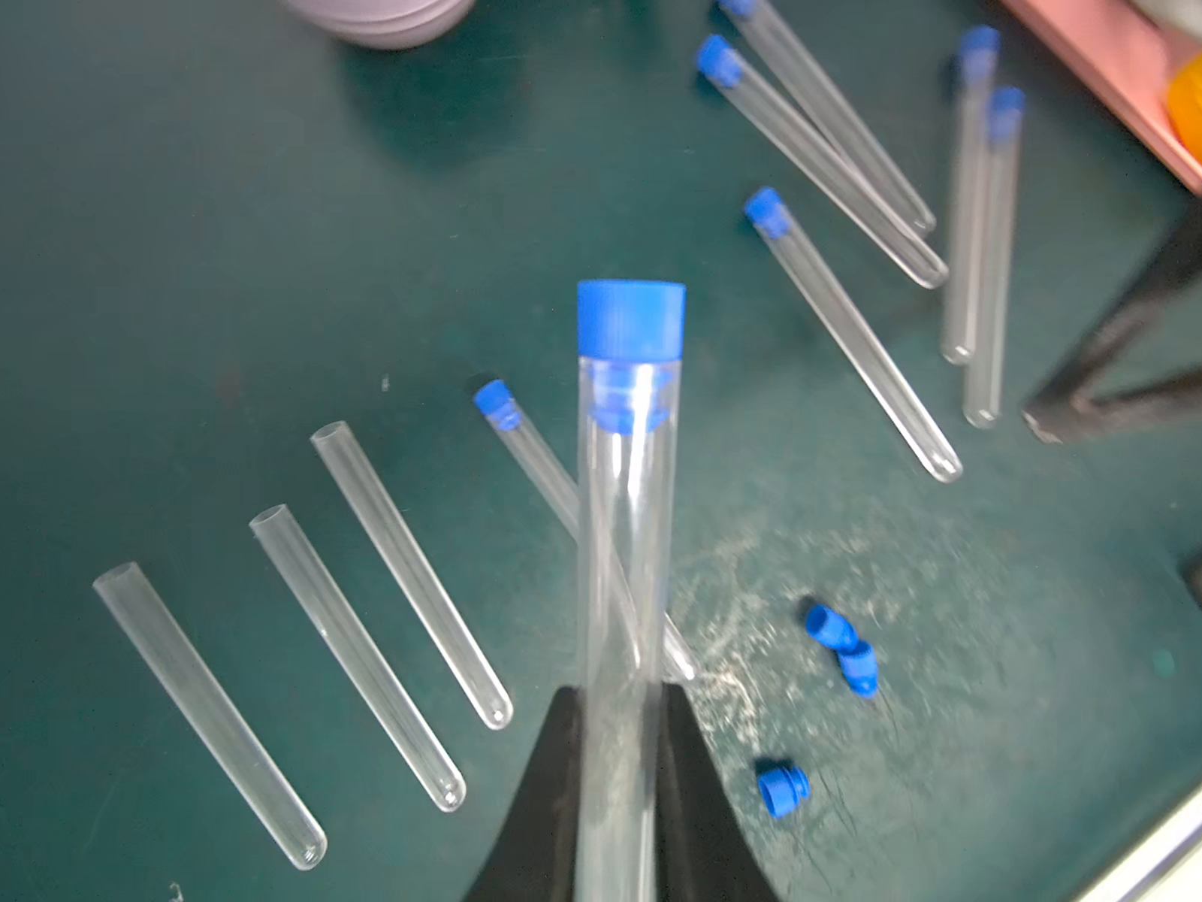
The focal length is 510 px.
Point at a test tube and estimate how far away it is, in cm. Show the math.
Location: (125, 590)
Edges: (111, 570), (316, 863)
Span in pixels = √((316 - 111)² + (863 - 570)²) = 358 px
True span ≈ 15.1 cm
Depth = focal length × true span / span in pixels = 510 × 15.1 / 358 = 21.5 cm
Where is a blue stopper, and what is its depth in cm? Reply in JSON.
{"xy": [782, 784], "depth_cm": 22.5}
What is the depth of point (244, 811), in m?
0.220
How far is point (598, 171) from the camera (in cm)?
24.7
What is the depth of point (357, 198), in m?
0.239
